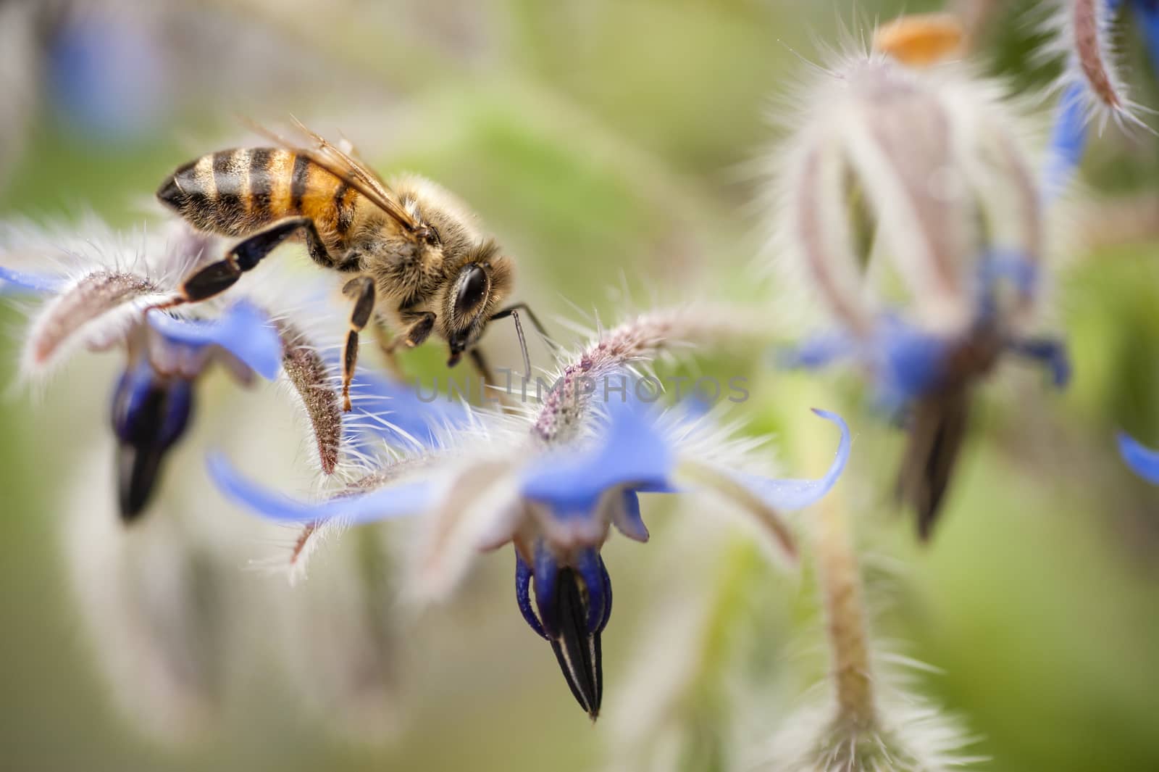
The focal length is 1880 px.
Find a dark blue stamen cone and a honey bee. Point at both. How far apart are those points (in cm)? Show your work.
Dark blue stamen cone: at (569, 618), depth ≈ 6.4 cm
Honey bee: at (351, 238), depth ≈ 7.7 cm
Offset across the image ≈ 1.7 cm
Depth offset = 7.7 − 6.4 = 1.3 cm
Total distance = √(offset across the image² + depth offset²) = √(1.7² + 1.3²) = 2.1 cm
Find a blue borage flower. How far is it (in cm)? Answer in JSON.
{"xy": [556, 515], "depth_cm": 6.3}
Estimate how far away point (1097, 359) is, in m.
0.092
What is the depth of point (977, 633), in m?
0.100
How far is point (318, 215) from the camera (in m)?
0.077
